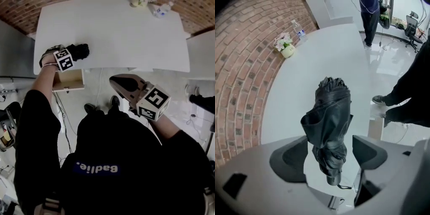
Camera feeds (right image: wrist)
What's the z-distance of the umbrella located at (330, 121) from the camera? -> 6.6 cm
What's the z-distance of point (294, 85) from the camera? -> 29.5 cm
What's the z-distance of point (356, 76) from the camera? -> 18.5 cm
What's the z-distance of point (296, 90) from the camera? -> 28.4 cm
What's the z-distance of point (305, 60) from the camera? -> 31.9 cm
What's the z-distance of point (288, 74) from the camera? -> 34.7 cm
